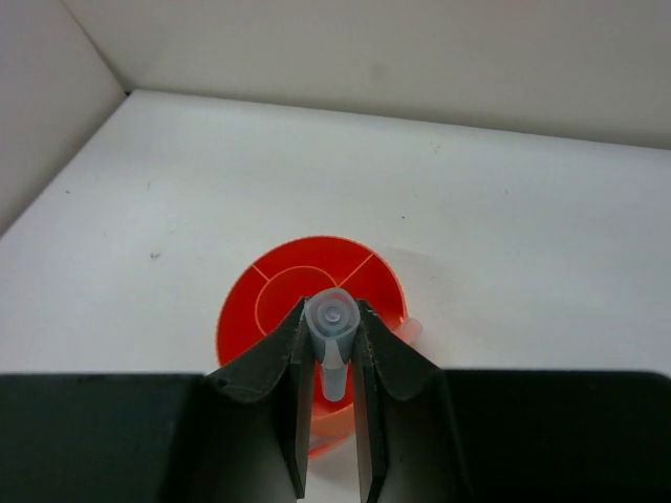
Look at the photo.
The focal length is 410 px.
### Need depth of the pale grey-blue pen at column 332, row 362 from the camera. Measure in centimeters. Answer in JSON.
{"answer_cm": 13.0}

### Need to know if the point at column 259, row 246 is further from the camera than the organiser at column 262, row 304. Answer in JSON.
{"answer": true}

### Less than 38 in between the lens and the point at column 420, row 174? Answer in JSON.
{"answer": true}

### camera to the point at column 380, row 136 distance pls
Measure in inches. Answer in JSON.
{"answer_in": 21.1}

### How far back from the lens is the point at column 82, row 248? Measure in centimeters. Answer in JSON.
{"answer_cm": 55.1}

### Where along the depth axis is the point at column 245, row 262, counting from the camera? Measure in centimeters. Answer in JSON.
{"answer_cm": 47.4}

